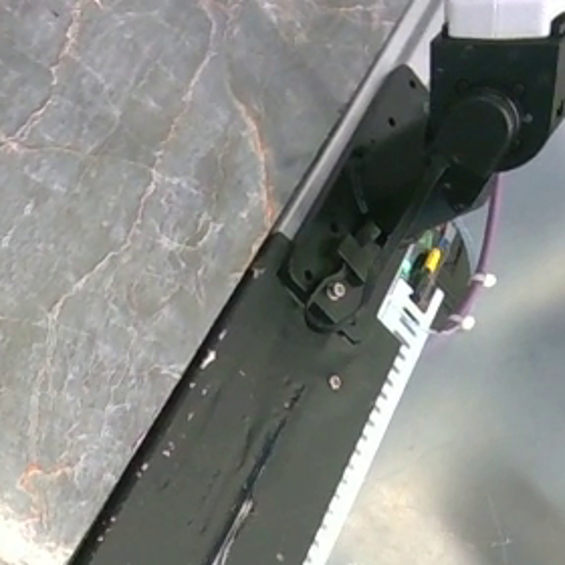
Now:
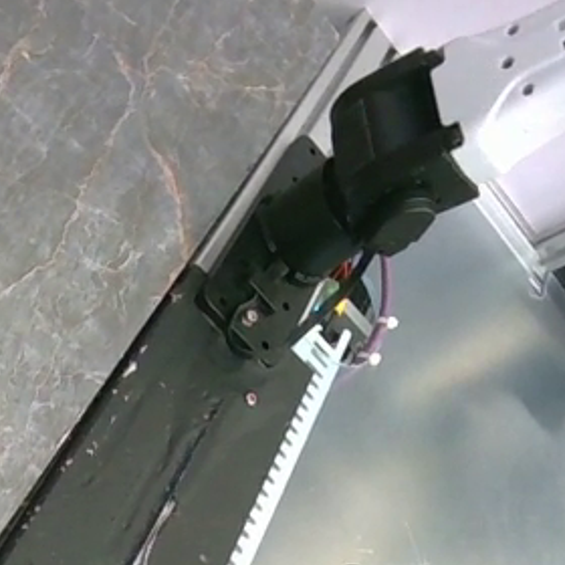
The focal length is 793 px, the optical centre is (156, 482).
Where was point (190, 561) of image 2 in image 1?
[267, 561]
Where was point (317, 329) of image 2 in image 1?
[407, 293]
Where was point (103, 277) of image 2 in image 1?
[181, 257]
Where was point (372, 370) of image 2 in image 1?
[464, 334]
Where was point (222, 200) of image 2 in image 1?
[310, 152]
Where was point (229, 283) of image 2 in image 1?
[315, 252]
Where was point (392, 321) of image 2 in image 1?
[490, 279]
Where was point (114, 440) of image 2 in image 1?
[191, 439]
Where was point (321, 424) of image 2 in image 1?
[407, 401]
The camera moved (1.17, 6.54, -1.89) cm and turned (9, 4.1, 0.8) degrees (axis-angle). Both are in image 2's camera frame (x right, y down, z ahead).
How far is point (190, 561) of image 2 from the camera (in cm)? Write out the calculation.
In image 1: (267, 561)
Lens distortion: small
With the camera's turn undone = (267, 561) rotated by (-9, -4.1, -0.8) degrees = (214, 688)
Parallax in y = 688 - 561 = 127 px
Pixels from centre = 688 - 482 = 206 px
Depth = (focal length × move down - pixels from centre × move ahead) / parallax = (793 × 6.54 - 206 × (-1.89)) / 127 = (5186.22 - (-389.34)) / 127 = 5575.56 / 127 = 43.9 cm
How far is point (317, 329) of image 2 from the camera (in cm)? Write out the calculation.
In image 1: (407, 293)
Lens distortion: small
With the camera's turn undone = (407, 293) rotated by (-9, -4.1, -0.8) degrees = (339, 420)
Parallax in y = 420 - 329 = 91 px
Pixels from centre = 420 - 482 = -62 px
Depth = (focal length × move down - pixels from centre × move ahead) / parallax = (793 × 6.54 - (-62) × (-1.89)) / 91 = (5186.22 - 117.18) / 91 = 5069.04 / 91 = 55.7 cm
